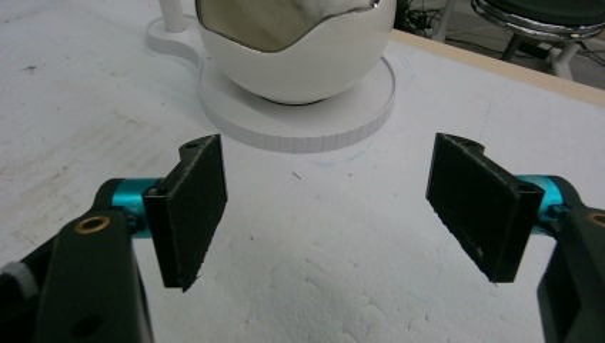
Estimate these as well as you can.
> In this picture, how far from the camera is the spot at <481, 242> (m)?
Somewhere near 0.086 metres.
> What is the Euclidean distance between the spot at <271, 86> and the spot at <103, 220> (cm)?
It's about 14.6 centimetres.
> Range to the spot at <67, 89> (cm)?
Around 25.9 centimetres.
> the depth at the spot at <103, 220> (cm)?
Around 7.1 centimetres.
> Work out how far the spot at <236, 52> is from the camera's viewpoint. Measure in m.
0.183 metres or so.
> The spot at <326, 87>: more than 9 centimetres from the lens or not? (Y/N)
Y.
